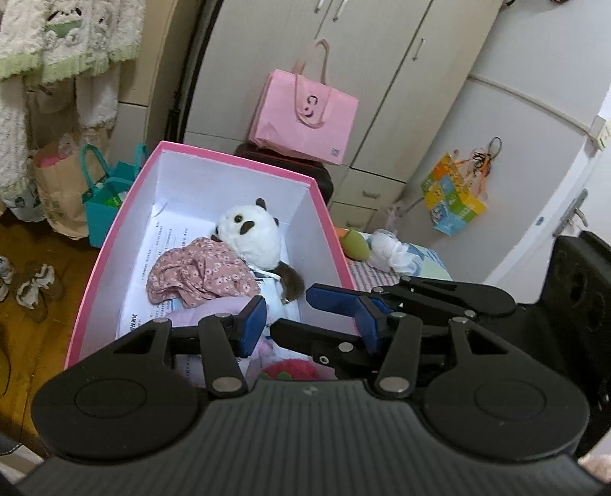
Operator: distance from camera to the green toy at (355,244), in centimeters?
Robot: Looks like 44.8 cm.
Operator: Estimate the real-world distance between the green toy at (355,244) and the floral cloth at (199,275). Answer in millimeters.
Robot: Roughly 265 mm.
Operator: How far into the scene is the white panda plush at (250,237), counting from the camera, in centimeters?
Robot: Its depth is about 31.5 cm.
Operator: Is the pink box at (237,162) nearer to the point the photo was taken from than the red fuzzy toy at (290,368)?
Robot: No
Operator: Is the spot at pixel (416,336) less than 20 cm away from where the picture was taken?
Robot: Yes
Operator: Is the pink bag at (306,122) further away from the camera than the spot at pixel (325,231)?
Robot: Yes
